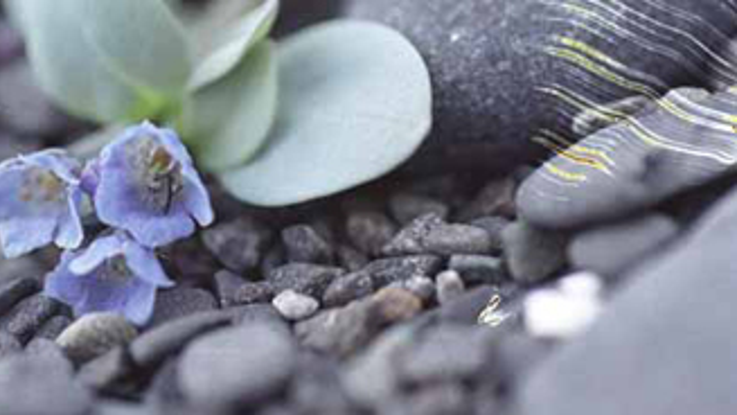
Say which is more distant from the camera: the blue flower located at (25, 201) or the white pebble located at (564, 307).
the blue flower
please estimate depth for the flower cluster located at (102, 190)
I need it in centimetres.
roughly 16.0 centimetres
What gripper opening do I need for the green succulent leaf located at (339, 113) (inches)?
roughly 0.5 inches
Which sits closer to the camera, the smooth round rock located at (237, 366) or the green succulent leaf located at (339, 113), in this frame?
the smooth round rock
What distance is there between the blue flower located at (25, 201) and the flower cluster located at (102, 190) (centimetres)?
roughly 1.0 centimetres
